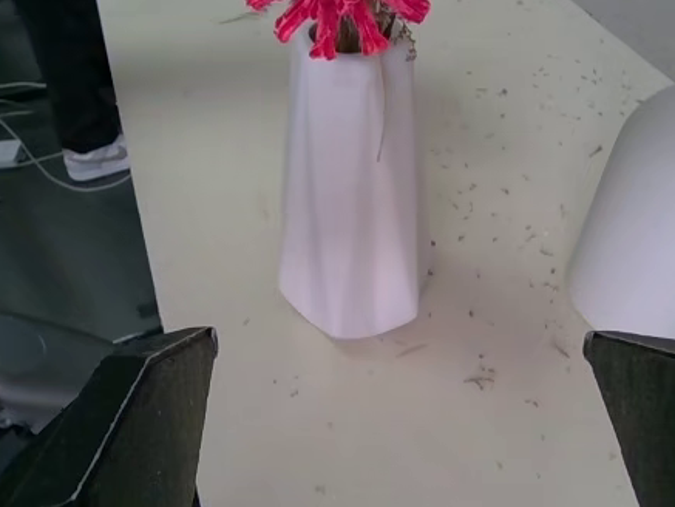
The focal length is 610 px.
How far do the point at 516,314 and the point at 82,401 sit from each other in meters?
0.278

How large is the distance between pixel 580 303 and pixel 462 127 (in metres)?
0.169

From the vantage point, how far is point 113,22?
0.533 metres

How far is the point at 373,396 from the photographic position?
0.942 ft

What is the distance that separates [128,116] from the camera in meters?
0.442

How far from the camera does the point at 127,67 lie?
48.6 cm

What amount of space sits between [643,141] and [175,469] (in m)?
0.234

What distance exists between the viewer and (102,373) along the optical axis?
0.249ft

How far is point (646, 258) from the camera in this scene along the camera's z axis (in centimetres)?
26.1

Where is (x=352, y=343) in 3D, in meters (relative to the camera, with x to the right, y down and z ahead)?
(0.008, 0.046, 0.307)

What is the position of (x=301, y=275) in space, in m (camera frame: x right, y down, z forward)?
(-0.017, 0.011, 0.292)

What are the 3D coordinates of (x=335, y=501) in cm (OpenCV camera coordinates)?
(-0.1, 10.5, 25.3)

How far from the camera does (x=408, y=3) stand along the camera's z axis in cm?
17.6

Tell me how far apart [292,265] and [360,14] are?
138mm

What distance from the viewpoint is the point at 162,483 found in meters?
0.076

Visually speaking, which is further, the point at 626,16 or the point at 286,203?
the point at 626,16

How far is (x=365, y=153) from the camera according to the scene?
23.3cm

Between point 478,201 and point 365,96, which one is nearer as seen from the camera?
point 365,96

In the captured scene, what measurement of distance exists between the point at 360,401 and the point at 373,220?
90 mm

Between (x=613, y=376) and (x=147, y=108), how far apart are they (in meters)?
0.415

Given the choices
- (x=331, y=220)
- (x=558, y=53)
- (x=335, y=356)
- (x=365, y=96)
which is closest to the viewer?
(x=365, y=96)

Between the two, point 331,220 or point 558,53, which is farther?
point 558,53

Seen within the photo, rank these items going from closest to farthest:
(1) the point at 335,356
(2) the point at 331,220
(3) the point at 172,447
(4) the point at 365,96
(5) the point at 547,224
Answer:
(3) the point at 172,447 → (4) the point at 365,96 → (2) the point at 331,220 → (1) the point at 335,356 → (5) the point at 547,224
